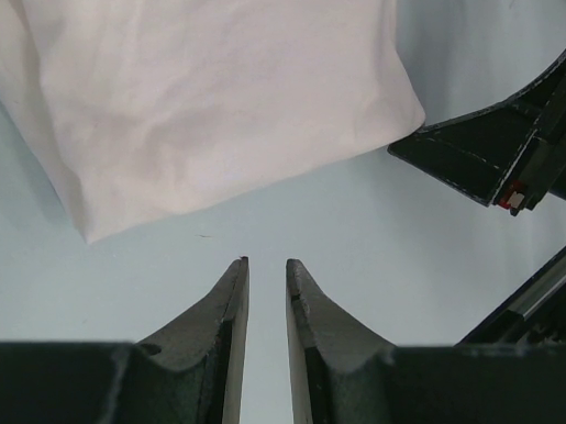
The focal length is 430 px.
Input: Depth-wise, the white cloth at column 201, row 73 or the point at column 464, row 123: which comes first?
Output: The white cloth at column 201, row 73.
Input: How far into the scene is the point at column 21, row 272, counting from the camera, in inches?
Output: About 9.0 inches.
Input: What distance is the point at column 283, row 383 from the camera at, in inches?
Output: About 13.5 inches.
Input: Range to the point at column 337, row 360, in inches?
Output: About 2.6 inches.
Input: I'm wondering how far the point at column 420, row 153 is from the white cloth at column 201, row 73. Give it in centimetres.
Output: About 16.6 centimetres.
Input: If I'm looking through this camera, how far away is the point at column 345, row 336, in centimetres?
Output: About 8.3 centimetres.
